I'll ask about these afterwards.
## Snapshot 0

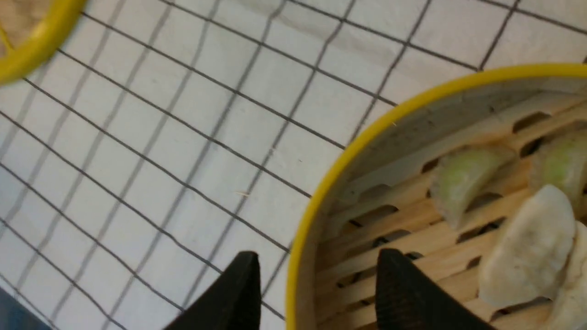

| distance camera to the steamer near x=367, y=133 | 20.8 cm |
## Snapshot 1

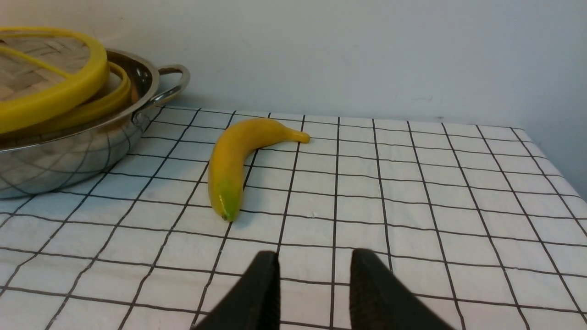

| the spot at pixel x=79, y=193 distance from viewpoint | 41.3 cm |
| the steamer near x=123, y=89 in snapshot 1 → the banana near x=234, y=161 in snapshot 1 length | 14.0 cm |
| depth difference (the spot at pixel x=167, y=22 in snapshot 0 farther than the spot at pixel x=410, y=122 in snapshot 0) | 12.2 cm |
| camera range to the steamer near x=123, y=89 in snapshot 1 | 43.7 cm |
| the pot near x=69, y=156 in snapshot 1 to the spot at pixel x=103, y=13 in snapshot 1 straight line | 24.2 cm |
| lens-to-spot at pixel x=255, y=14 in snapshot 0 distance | 31.3 cm |
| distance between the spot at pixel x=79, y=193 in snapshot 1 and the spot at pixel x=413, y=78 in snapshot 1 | 41.6 cm |
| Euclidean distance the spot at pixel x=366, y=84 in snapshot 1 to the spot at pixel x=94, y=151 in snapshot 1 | 33.9 cm |
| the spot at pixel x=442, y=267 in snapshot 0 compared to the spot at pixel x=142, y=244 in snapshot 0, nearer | The spot at pixel x=442, y=267 in snapshot 0 |
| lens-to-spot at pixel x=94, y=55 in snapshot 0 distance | 36.9 cm |
